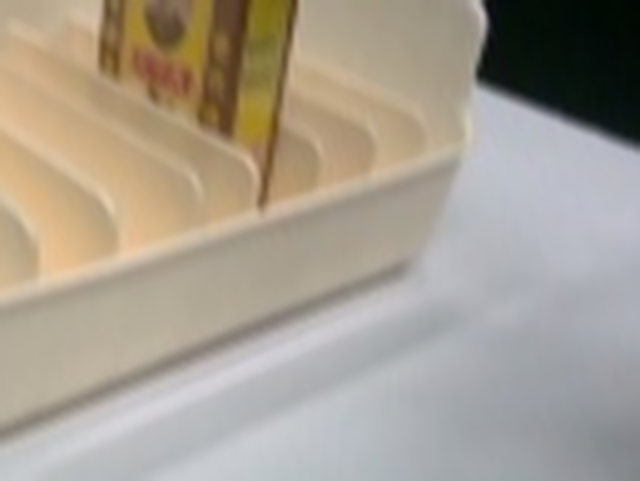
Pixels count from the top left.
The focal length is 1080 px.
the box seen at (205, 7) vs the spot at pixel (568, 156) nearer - The box seen at (205, 7)
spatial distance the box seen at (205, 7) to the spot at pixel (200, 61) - 1.6 centimetres
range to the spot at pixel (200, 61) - 31.2 centimetres
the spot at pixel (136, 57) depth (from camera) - 33.1 centimetres
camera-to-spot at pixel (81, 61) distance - 37.3 centimetres
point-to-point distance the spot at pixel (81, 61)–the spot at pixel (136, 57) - 5.1 centimetres
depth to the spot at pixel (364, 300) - 37.7 centimetres
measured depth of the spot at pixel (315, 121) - 36.0 centimetres
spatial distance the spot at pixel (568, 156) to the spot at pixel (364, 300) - 19.1 centimetres
